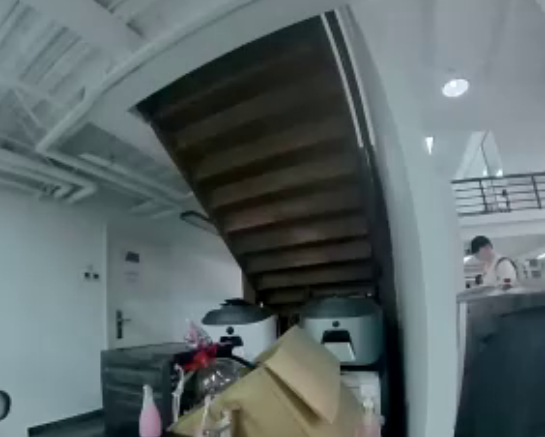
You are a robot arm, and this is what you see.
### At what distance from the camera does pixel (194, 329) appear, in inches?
56.4 inches.

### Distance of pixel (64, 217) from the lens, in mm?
2452 millimeters.

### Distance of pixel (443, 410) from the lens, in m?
0.777 meters.

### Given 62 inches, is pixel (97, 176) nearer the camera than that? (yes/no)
No.

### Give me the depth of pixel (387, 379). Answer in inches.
63.9 inches.

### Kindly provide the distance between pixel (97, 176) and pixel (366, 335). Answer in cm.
267.3 centimeters.

